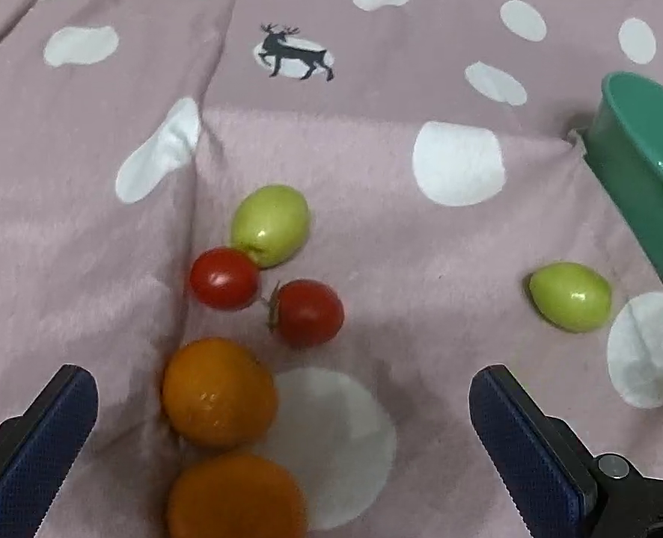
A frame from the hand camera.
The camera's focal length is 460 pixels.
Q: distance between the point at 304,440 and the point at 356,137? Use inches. Measured point to point, the point at 304,440 and the point at 356,137 are 7.0 in apart.
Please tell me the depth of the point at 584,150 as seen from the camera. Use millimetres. Relative to the camera, the point at 584,150 sits at a depth of 298 mm.
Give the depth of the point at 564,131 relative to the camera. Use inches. Relative to the camera, the point at 564,131 sits at a depth of 15.0 in.
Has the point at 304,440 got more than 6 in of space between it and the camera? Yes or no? yes
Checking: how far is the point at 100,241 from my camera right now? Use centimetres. From where the picture was taken, the point at 100,241 is about 21.0 cm away.
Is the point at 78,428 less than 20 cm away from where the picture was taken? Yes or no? yes
